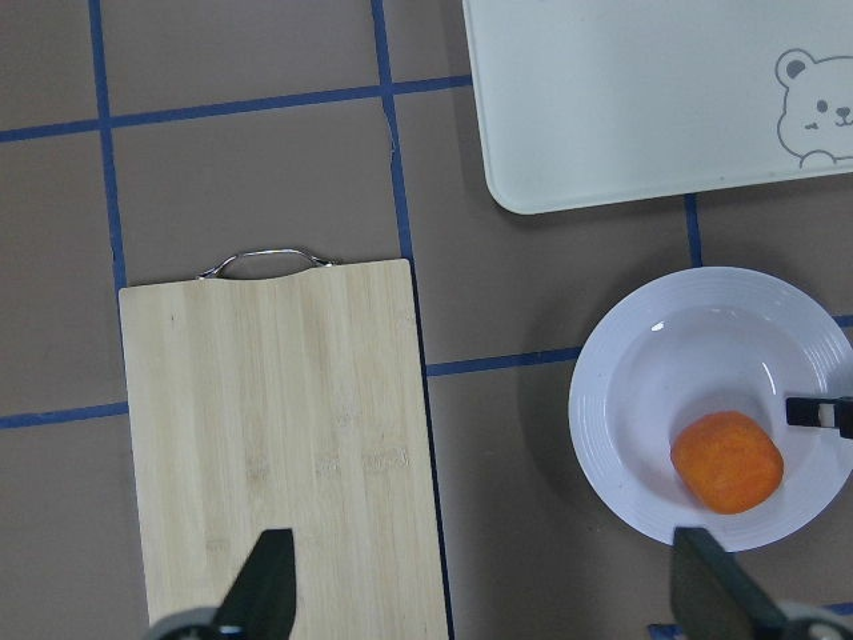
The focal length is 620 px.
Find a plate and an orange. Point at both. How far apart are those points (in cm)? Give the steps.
Plate: at (709, 339), depth: about 50.1 cm
Orange: at (727, 460), depth: about 45.1 cm
Offset across the image: about 8.8 cm
Depth offset = 50.1 - 45.1 = 5.0 cm
Straight-line distance = sqrt(offset across the image^2 + depth offset^2) = sqrt(8.8^2 + 5.0^2) = 10.1 cm
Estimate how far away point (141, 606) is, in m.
0.514
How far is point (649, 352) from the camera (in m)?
0.493
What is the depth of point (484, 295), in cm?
51.7
